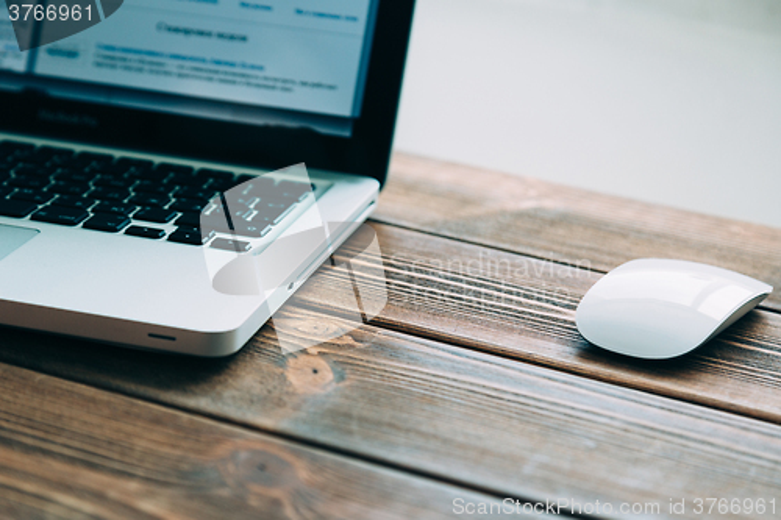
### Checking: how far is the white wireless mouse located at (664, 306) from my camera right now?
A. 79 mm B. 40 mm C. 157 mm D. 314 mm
D. 314 mm

